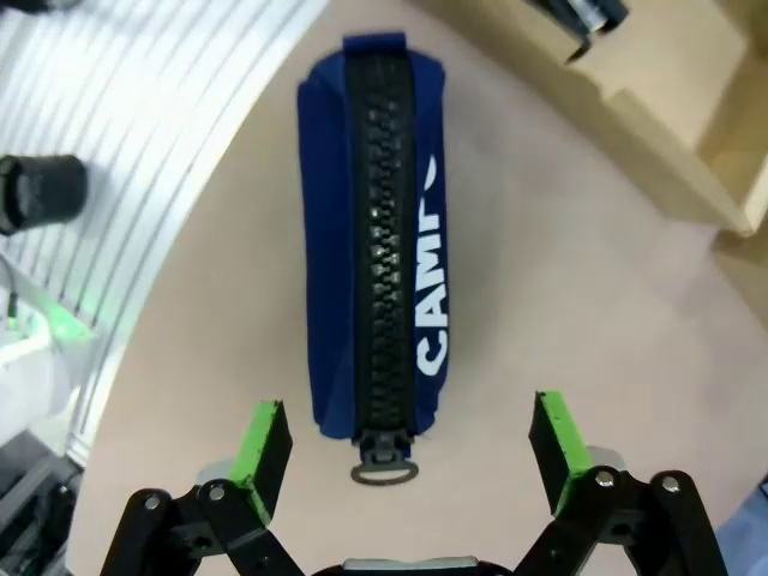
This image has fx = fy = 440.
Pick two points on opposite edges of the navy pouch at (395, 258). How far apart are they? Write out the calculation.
Physical size ≈ 8.2 cm
Opposite edges: (307, 260), (447, 258)
Size in the image = √((447 - 307)² + (260 - 258)²) = 140 px
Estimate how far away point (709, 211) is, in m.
0.190
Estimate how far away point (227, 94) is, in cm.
37.7
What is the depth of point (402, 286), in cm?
18.3
